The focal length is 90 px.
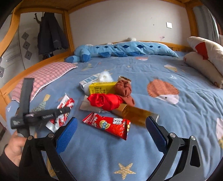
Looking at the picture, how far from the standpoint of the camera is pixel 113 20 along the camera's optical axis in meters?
0.871

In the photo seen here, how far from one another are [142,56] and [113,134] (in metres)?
0.875

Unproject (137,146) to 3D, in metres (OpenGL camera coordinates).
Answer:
(0.052, -0.106, -0.142)

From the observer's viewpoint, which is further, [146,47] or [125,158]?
[146,47]

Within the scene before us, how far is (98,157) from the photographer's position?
0.134 metres

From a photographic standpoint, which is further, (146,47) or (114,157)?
(146,47)

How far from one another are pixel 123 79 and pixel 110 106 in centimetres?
14.4

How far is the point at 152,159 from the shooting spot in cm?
11.1

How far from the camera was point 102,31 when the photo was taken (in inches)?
38.89

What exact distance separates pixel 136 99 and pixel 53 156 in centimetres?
26.1

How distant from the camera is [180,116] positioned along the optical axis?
0.559ft

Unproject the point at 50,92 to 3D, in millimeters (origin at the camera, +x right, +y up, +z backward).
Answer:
(-339, 8, -391)

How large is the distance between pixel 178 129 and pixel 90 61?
980mm

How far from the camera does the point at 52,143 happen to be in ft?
0.175

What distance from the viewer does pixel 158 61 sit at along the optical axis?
2.189 ft

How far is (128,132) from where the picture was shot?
17.2 cm

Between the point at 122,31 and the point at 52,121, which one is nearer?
the point at 52,121
